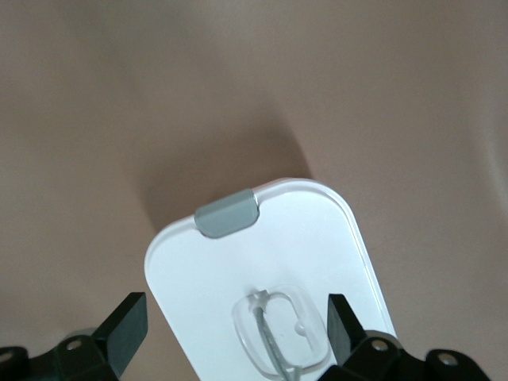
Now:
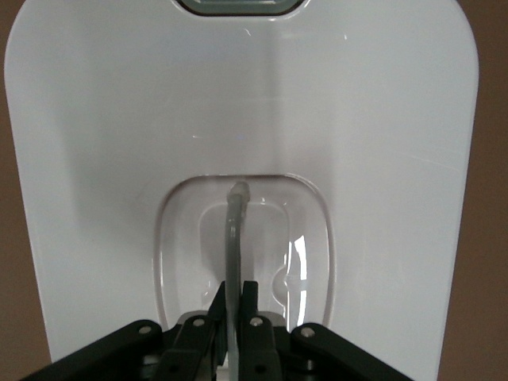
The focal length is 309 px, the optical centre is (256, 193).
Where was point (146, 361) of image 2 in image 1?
on the gripper
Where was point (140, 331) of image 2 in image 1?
on the gripper
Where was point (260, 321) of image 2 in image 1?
on the gripper
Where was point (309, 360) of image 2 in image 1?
on the gripper
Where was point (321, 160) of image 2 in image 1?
[287, 275]
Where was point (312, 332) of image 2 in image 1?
on the gripper
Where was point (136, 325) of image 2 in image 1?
on the gripper
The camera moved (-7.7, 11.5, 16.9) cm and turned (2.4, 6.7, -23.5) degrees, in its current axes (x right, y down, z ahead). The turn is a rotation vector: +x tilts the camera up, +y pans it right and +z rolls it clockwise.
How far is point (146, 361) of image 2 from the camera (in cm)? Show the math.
Same point in image 1: it moves with the camera, so can't triangulate
Estimated depth ≈ 10.6 cm
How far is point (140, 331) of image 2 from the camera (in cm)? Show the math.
Same point in image 1: it moves with the camera, so can't triangulate
Estimated depth ≈ 11.0 cm
